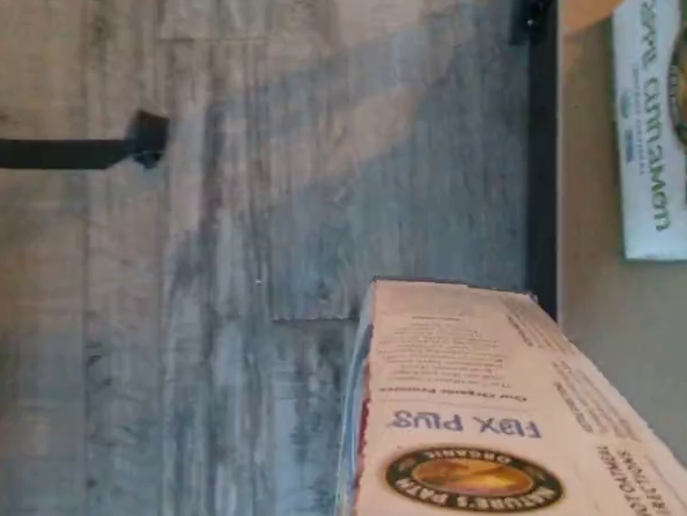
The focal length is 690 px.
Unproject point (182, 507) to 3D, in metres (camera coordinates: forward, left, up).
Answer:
(0.429, 0.099, -0.153)

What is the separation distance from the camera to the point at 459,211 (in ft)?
1.439

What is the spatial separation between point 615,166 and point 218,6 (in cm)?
26.4

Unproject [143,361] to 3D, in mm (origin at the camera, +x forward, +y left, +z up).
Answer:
(437, 125, -65)

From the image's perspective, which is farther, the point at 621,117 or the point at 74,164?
the point at 74,164

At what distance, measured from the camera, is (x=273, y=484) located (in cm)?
42.8

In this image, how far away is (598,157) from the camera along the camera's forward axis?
1.175 ft

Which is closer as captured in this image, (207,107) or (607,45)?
(607,45)

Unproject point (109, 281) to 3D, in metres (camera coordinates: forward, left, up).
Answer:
(0.441, 0.147, -0.015)

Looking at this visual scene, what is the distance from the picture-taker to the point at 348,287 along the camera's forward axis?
1.430 ft

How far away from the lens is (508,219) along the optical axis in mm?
438

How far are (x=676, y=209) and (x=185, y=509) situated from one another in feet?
1.062

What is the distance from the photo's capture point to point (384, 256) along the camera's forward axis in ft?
1.435

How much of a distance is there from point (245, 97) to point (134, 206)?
0.322 feet

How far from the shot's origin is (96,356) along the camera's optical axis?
1.437ft

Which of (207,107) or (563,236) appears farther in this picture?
(207,107)

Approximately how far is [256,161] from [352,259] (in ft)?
0.286

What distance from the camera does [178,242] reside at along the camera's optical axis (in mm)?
442

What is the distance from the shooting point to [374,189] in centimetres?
44.1

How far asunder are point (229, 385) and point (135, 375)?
2.32 inches

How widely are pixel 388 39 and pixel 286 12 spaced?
0.220 ft
